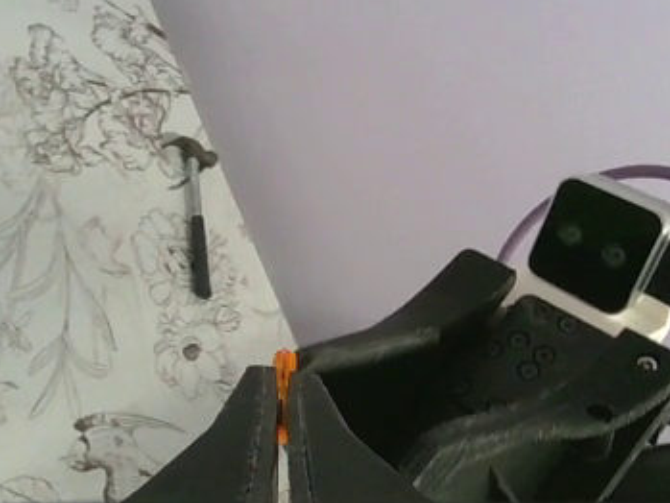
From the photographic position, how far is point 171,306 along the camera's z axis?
62.8cm

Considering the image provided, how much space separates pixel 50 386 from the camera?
485 mm

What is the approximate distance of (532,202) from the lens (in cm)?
73.2

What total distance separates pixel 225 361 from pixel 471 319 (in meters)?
0.444

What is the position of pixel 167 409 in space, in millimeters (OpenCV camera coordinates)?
(-131, 124, 574)

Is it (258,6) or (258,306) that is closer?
(258,306)

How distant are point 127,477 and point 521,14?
533 mm

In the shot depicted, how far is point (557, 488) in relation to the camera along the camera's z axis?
8.67 inches

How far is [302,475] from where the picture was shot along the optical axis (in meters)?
0.091

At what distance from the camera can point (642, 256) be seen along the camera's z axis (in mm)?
272

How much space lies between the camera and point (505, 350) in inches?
10.21

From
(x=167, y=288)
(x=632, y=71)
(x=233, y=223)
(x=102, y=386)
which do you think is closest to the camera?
(x=102, y=386)

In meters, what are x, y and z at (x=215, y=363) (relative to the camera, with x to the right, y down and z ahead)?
(-0.105, 0.099, 0.650)

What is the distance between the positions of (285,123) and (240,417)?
70.8cm

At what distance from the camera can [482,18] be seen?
28.65 inches

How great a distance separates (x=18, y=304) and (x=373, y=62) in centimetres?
43.4

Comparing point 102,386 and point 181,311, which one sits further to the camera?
point 181,311

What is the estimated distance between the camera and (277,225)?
815mm

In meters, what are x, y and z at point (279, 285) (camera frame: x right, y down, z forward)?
(-0.061, 0.037, 0.818)

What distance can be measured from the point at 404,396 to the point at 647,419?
0.073m

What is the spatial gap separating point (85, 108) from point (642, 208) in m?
0.493

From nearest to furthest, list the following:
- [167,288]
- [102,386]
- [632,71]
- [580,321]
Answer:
[580,321]
[102,386]
[167,288]
[632,71]

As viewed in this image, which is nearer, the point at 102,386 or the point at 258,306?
the point at 102,386
